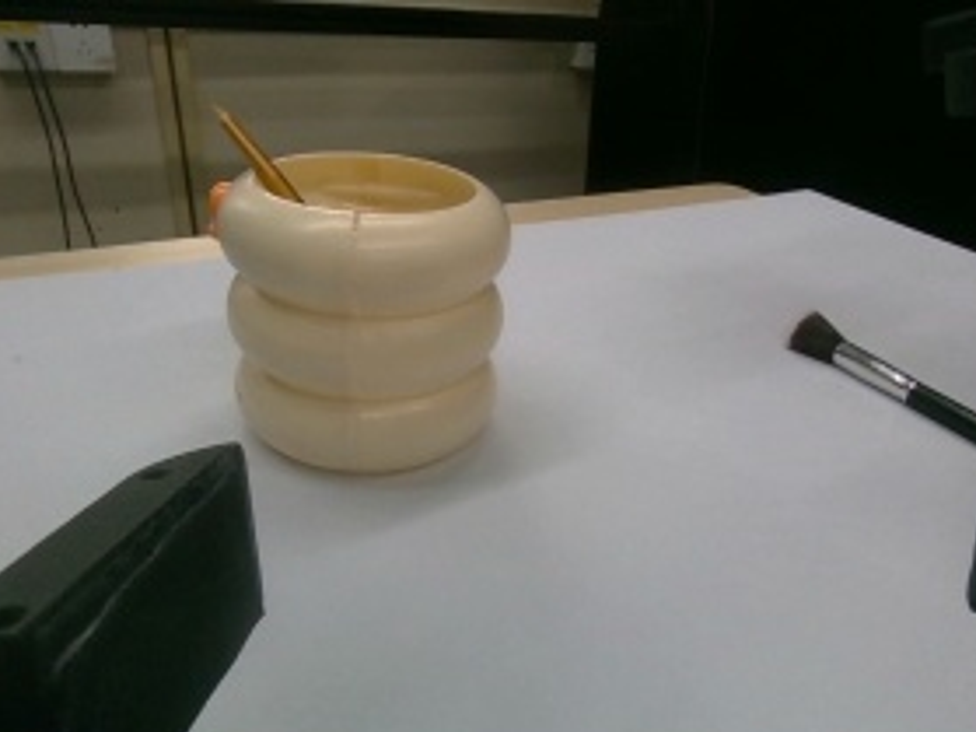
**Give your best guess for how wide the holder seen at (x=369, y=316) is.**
0.095 metres

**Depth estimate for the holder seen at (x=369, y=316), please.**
0.249 metres

